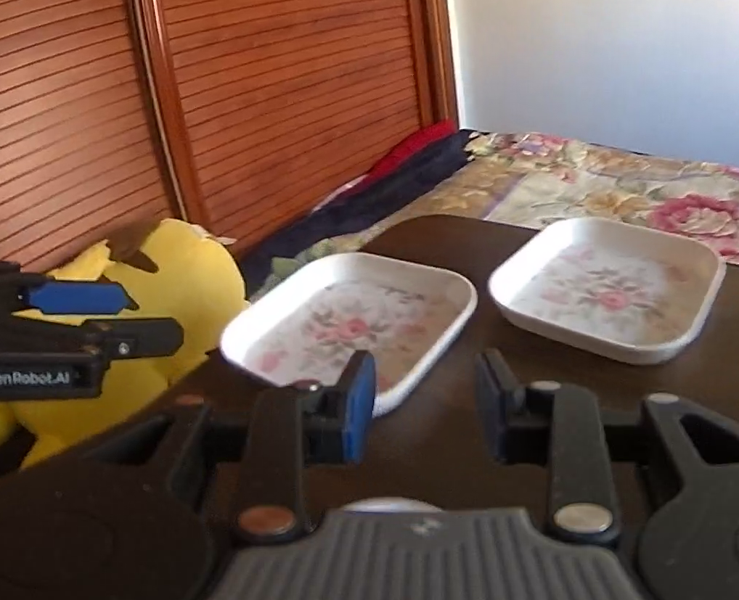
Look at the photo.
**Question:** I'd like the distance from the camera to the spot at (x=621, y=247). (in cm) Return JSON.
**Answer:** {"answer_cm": 39.0}

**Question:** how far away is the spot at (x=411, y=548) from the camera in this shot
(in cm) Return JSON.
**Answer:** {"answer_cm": 5.5}

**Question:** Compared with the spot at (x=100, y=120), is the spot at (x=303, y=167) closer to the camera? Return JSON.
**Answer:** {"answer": false}

